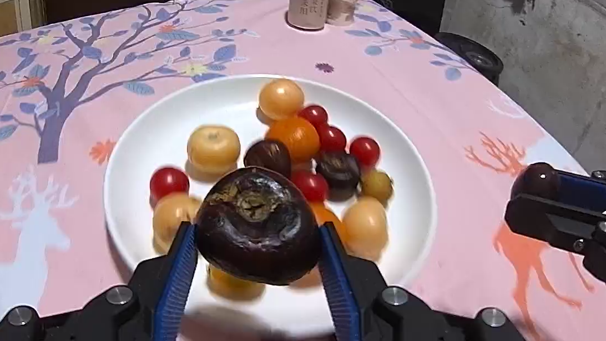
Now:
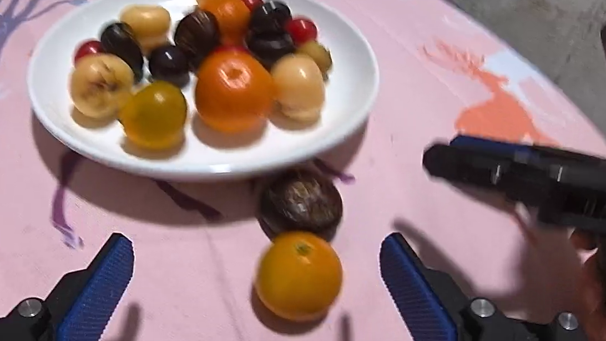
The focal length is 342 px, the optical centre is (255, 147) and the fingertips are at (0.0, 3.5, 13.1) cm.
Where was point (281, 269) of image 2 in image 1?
out of view
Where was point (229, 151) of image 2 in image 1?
[303, 293]
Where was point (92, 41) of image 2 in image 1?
[167, 168]
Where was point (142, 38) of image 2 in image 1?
[214, 165]
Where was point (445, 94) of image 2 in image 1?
[488, 201]
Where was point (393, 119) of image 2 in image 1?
[443, 244]
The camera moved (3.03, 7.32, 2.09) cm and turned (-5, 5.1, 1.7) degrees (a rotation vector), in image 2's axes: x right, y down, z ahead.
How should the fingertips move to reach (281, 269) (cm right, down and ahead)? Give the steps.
In image 1: out of view, so can't triangulate
Depth by eye ≈ 12.8 cm
Right of the camera ≈ 1.0 cm
Down from the camera ≈ 4.8 cm
Offset = (right, down, depth) − fingertips = (1.0, 4.8, 12.8) − (0.0, 3.5, 13.1) = (1.0, 1.3, -0.3) cm
Between the fingers? maybe
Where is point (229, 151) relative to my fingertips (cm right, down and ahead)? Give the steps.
In image 1: (303, 293)
Lens distortion: too large to triangulate
Depth by eye ≈ 19.9 cm
Right of the camera = (x − centre x) × depth ÷ focal length = (229 − 255) × 19.9 ÷ 342 = -1.5 cm
Down from the camera = (y − centre y) × depth ÷ focal length = (151 − 147) × 19.9 ÷ 342 = 0.2 cm
Offset = (right, down, depth) − fingertips = (-1.5, 0.2, 19.9) − (0.0, 3.5, 13.1) = (-1.5, -3.3, 6.8) cm
Between the fingers? no
